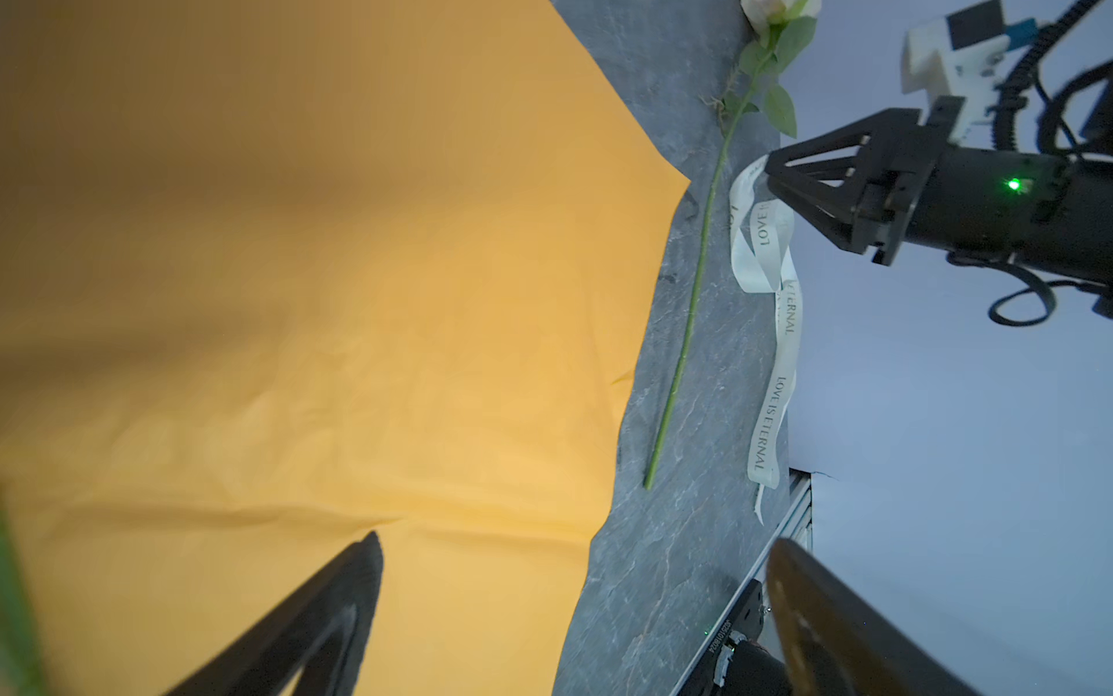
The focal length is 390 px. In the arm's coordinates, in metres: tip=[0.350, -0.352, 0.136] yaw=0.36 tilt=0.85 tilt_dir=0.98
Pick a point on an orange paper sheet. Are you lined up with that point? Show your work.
Orange paper sheet: at (338, 211)
Where the gripper would land if it went straight down: (387, 460)
Offset right in the picture ≈ -0.019 m
Offset up in the picture ≈ 0.099 m
Picture right, in the arm's axes = (cos(yaw), sin(yaw)) = (cos(0.36), sin(0.36)) = (0.936, 0.352)
Picture up, in the arm's axes = (-sin(yaw), cos(yaw)) = (-0.352, 0.936)
Move = offset right * picture right + offset up * picture up = -0.019 * (0.936, 0.352) + 0.099 * (-0.352, 0.936) = (-0.053, 0.086) m
Target = tip + move = (0.350, -0.352) + (-0.053, 0.086) = (0.297, -0.266) m
Distance to move = sqrt((-0.053)^2 + 0.086^2) = 0.101 m
Lined up (within 0.02 m)? 0.101 >= 0.02, so no
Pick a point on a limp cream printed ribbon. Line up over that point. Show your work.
Limp cream printed ribbon: at (763, 221)
Where the gripper would land if it went straight down: (387, 460)
Offset right in the picture ≈ 0.367 m
Offset up in the picture ≈ 0.162 m
Picture right, in the arm's axes = (cos(yaw), sin(yaw)) = (cos(0.36), sin(0.36)) = (0.936, 0.352)
Picture up, in the arm's axes = (-sin(yaw), cos(yaw)) = (-0.352, 0.936)
Move = offset right * picture right + offset up * picture up = 0.367 * (0.936, 0.352) + 0.162 * (-0.352, 0.936) = (0.286, 0.281) m
Target = tip + move = (0.350, -0.352) + (0.286, 0.281) = (0.636, -0.071) m
Distance to move = sqrt(0.286^2 + 0.281^2) = 0.401 m
Lined up already (within 0.02 m)? 0.401 >= 0.02, so no
